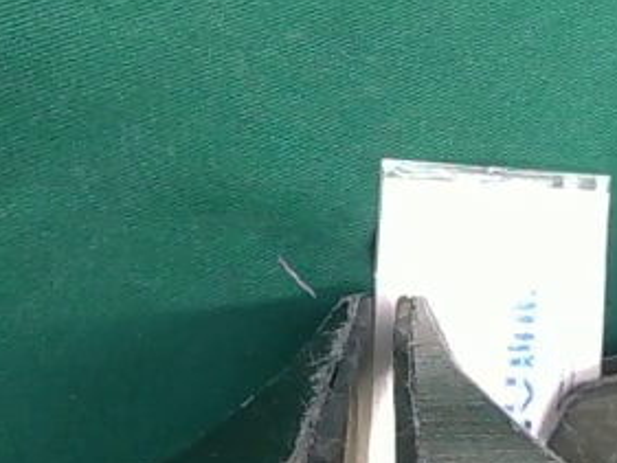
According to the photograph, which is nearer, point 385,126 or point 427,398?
point 427,398

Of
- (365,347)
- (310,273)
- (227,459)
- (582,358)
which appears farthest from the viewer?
(582,358)

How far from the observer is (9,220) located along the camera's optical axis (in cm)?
12.6

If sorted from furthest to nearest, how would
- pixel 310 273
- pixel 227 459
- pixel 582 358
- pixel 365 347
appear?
pixel 582 358 → pixel 310 273 → pixel 365 347 → pixel 227 459

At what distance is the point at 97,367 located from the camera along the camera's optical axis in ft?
0.436

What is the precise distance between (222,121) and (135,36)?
0.059 ft

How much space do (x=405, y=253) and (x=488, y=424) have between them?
6.2cm

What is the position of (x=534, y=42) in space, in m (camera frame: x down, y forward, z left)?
(-0.035, 0.153, -0.042)

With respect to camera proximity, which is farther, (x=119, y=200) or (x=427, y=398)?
(x=119, y=200)

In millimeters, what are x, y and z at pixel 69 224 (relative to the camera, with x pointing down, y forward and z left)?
(-1, 129, 34)

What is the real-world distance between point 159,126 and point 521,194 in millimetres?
67

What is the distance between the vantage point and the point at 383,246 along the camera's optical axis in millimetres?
147

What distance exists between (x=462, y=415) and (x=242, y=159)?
61 millimetres

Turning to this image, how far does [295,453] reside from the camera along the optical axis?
8.4 centimetres

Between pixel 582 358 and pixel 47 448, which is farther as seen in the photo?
pixel 582 358

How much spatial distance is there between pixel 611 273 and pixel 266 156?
7.6cm

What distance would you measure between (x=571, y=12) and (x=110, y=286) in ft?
0.314

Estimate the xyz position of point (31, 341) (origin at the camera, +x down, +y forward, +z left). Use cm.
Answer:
(1.5, 12.9, 3.8)

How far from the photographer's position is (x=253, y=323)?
140mm

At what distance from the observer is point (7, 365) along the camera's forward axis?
129 millimetres

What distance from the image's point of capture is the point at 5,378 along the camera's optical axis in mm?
129

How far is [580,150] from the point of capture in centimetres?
16.0

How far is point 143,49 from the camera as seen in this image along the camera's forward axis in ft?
0.423
